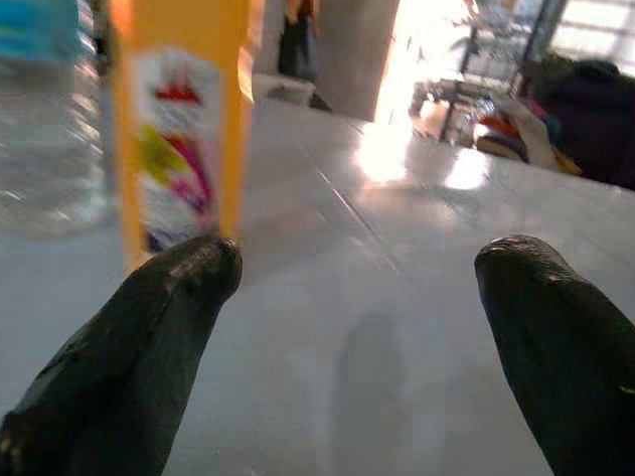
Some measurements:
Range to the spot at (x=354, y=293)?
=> The depth is 22.8 cm.
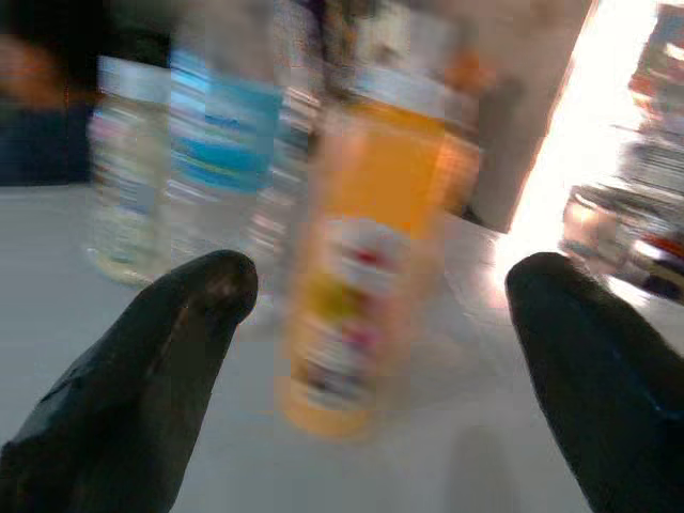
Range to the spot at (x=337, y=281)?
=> The depth is 17.1 cm.
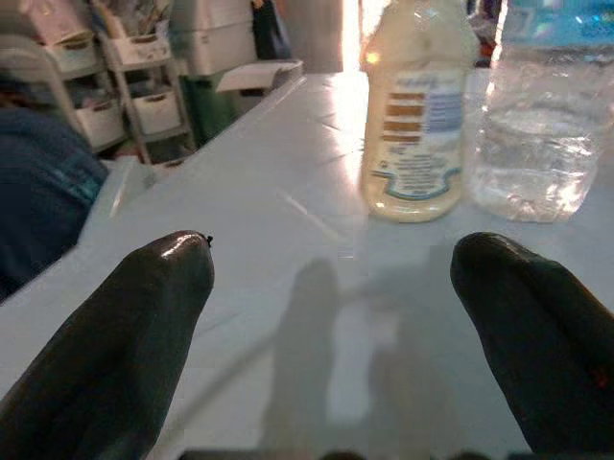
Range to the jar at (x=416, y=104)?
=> The depth is 19.7 cm.
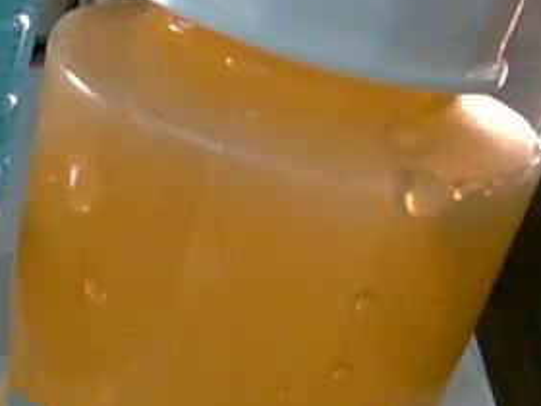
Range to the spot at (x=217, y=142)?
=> The depth is 6.7 cm.
